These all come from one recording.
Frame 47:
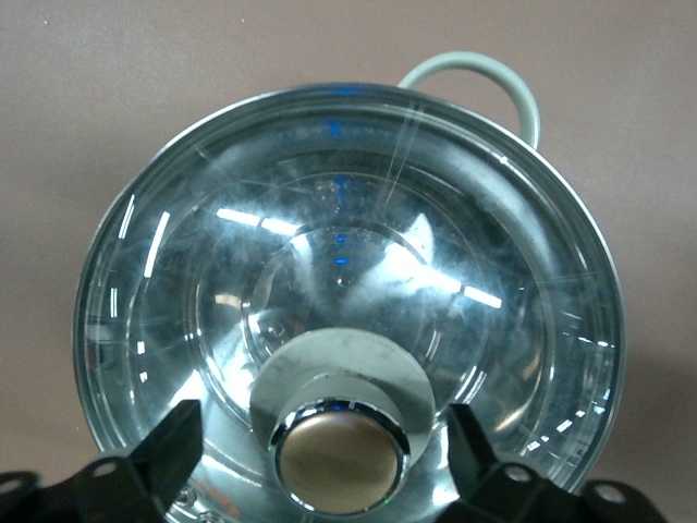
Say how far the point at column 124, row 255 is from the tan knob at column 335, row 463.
About 12.2 cm, straight-line.
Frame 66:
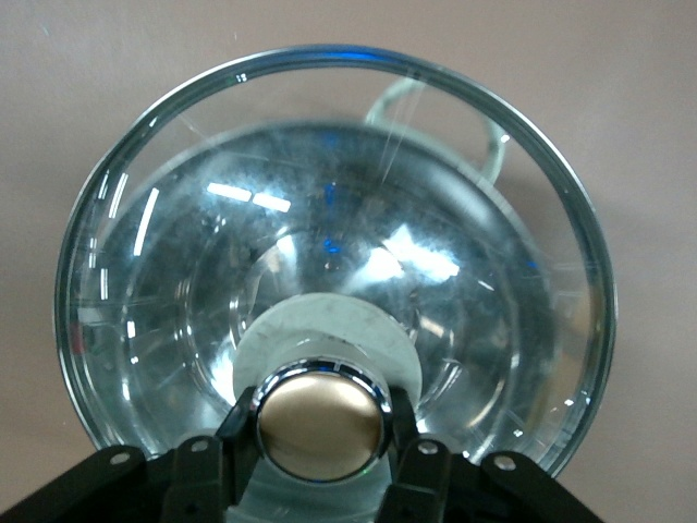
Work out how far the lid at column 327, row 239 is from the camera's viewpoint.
I'd estimate 22.3 cm.
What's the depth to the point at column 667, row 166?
The depth is 33.3 cm.
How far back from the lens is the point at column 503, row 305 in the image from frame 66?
Depth: 21.6 cm.
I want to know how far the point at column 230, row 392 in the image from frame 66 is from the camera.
21.5 cm from the camera.
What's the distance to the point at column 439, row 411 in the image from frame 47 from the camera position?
Approximately 18.5 cm.
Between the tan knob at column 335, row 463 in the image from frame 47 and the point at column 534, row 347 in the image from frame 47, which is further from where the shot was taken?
The point at column 534, row 347 in the image from frame 47 is further.
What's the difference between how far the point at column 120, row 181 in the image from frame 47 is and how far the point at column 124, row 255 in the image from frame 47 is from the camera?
The point at column 120, row 181 in the image from frame 47 is farther by 12.7 cm.
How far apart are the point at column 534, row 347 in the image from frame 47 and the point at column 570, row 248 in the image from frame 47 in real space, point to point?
It's about 4.5 cm.
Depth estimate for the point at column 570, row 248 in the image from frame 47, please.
It's 17.0 cm away.
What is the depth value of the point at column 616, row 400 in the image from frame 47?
Around 17.6 cm.
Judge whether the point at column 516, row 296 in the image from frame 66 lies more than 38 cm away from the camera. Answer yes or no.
no
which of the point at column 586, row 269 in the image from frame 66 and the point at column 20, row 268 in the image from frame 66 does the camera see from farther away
It would be the point at column 20, row 268 in the image from frame 66.
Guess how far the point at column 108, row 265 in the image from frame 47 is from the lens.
Its depth is about 17.6 cm.
